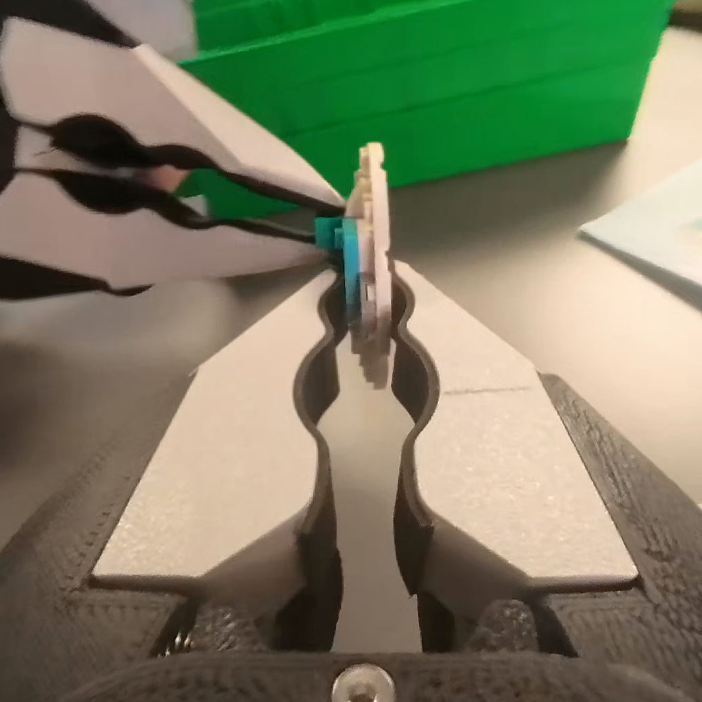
Relative to the camera, the surface at x=289, y=335 sits at a depth of 10.6 cm.
The estimated distance from the surface at x=126, y=532 to the surface at x=666, y=247 is 26.1 cm.
Between the surface at x=138, y=515 and the surface at x=289, y=335, the distance is 4.3 cm.
